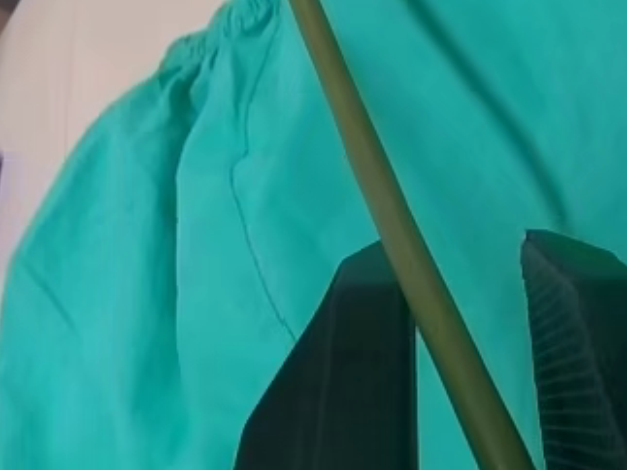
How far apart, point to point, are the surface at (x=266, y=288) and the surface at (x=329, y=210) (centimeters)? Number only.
2.8
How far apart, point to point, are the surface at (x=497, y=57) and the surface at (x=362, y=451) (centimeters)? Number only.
12.3
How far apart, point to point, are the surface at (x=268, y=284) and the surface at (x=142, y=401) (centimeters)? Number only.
8.2
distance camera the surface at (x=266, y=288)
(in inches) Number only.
8.3
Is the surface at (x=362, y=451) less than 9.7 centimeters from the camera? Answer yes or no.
yes
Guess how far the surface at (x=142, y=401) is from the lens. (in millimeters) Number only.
264
